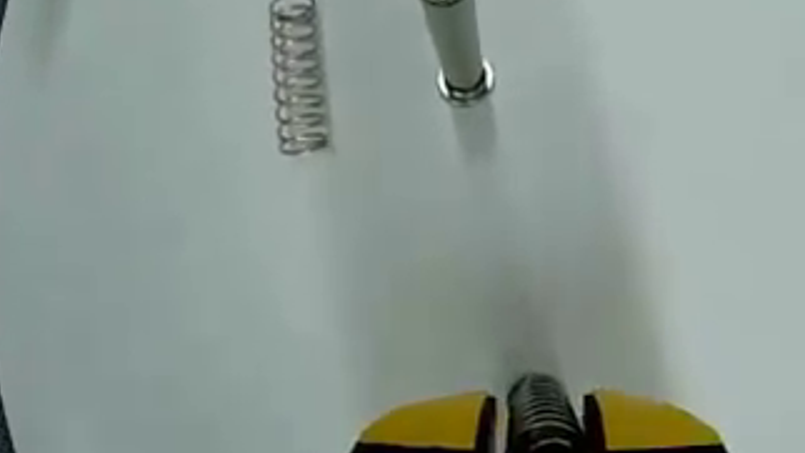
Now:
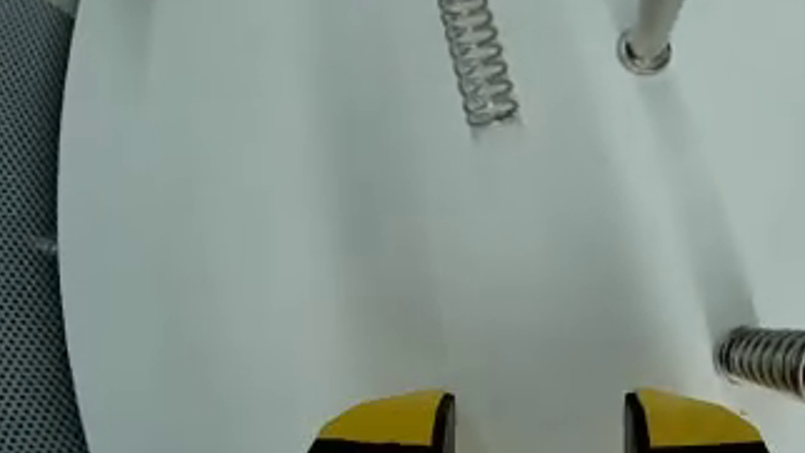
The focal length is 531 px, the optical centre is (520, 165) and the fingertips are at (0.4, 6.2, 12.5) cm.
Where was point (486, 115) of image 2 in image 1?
[298, 145]
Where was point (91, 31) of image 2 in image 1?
[14, 40]
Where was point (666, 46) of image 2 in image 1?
[479, 78]
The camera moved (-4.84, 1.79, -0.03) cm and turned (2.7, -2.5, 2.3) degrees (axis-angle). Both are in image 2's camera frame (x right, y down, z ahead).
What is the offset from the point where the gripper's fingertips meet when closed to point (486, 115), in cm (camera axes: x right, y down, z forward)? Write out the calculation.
Same point in image 1: (298, 145)
Lens distortion: too large to triangulate
Depth by eye ≈ 15.7 cm
Right of the camera = (x − centre x) × depth / focal length = (486 − 520) × 15.7 / 531 = -1.0 cm
Down from the camera = (y − centre y) × depth / focal length = (115 − 165) × 15.7 / 531 = -1.5 cm
Offset = (right, down, depth) − fingertips = (-1.0, -1.5, 15.7) − (0.4, 6.2, 12.5) = (-1.4, -7.7, 3.2) cm
Between the fingers? no
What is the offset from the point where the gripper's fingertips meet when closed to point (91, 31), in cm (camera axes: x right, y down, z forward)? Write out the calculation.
Same point in image 1: (14, 40)
Lens distortion: too large to triangulate
Depth by eye ≈ 18.0 cm
Right of the camera ≈ -19.9 cm
Down from the camera ≈ -6.2 cm
Offset = (right, down, depth) − fingertips = (-19.9, -6.2, 18.0) − (0.4, 6.2, 12.5) = (-20.3, -12.4, 5.5) cm
Between the fingers? no
